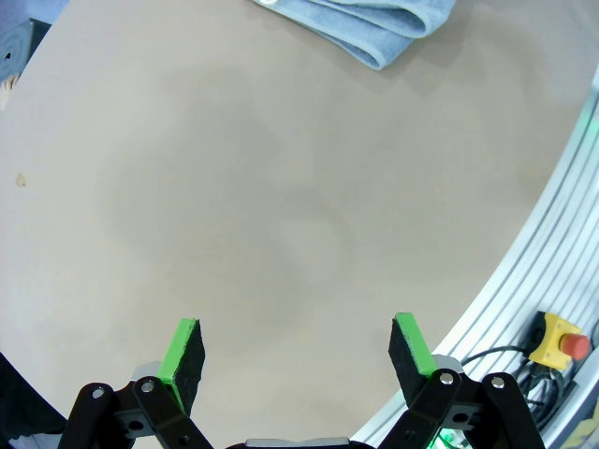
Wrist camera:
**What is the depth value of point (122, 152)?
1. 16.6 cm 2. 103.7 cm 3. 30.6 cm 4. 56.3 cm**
3.

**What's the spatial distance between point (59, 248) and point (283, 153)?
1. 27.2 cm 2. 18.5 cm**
1.

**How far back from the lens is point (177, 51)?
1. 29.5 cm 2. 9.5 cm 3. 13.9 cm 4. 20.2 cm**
1.

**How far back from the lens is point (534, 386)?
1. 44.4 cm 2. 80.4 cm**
1.

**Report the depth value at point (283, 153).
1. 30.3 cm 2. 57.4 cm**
1.

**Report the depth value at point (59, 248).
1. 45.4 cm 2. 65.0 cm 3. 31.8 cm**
3.

